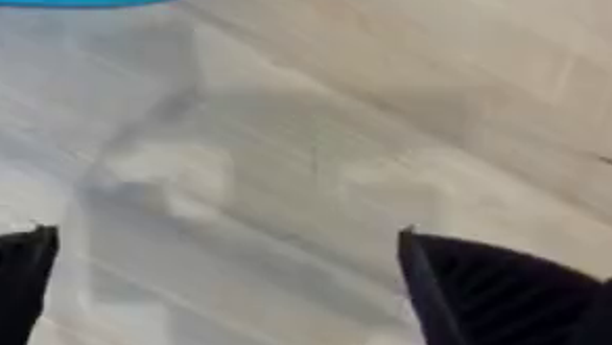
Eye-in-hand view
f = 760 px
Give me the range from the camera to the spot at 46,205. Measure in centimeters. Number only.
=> 40.4
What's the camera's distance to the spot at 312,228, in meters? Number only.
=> 0.433
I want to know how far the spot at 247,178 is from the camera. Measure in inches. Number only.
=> 16.7
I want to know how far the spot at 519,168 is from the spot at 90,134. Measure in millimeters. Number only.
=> 242
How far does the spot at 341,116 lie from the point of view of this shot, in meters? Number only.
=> 0.430
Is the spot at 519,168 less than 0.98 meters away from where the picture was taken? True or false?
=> true
